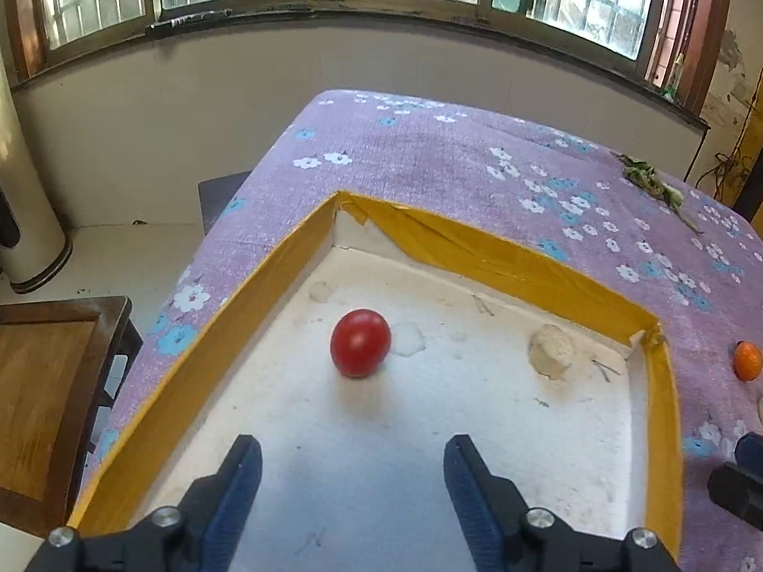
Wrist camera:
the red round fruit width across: 28 millimeters
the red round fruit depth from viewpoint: 174 millimeters
